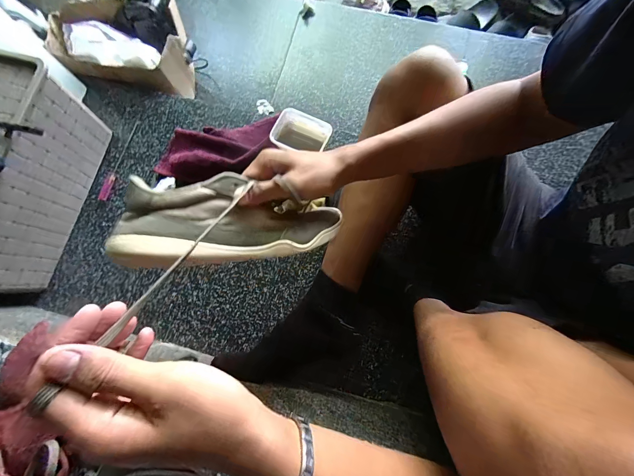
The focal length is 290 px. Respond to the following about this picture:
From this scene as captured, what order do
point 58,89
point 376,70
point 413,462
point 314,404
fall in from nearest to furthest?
point 413,462
point 314,404
point 58,89
point 376,70

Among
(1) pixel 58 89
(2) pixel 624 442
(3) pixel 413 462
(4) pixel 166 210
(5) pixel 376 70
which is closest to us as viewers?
(2) pixel 624 442

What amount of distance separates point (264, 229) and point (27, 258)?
48.8cm

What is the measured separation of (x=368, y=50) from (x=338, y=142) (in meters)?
0.429

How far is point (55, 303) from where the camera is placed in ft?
1.844

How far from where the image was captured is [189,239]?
0.977ft

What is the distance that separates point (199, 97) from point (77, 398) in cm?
84.9

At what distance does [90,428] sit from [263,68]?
912 mm

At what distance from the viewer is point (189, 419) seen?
16.5 cm

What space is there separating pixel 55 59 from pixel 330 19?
2.332 feet

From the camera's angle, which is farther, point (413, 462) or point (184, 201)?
point (184, 201)

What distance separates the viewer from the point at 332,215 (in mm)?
386

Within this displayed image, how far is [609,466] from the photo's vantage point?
0.367 ft

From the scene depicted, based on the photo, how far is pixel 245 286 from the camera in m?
0.561

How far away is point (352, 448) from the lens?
0.232 m

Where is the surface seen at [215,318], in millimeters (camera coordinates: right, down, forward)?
(-190, 151, 550)

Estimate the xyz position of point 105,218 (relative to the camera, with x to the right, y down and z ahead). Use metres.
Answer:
(-0.431, -0.040, 0.599)

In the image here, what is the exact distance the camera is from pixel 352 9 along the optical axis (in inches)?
35.29

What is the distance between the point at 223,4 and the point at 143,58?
0.455 metres

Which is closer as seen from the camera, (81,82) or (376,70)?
(81,82)

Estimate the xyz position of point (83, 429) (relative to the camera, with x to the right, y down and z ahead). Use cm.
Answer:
(-12.1, 9.9, 15.2)

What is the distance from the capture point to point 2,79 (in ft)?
1.561

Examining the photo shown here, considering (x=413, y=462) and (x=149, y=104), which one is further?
(x=149, y=104)
